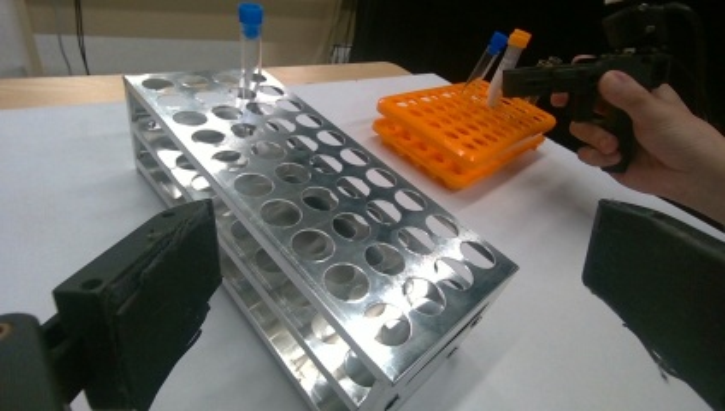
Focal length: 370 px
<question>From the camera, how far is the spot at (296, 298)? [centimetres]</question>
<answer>~17.3cm</answer>
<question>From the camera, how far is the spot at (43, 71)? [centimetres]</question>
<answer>~123.2cm</answer>
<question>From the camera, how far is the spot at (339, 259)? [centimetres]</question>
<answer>~15.7cm</answer>
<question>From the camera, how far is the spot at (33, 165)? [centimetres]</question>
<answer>~25.7cm</answer>
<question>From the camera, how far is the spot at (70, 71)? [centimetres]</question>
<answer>~127.6cm</answer>
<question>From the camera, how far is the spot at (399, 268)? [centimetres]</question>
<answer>~16.4cm</answer>
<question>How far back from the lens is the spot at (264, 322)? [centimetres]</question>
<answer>~19.4cm</answer>
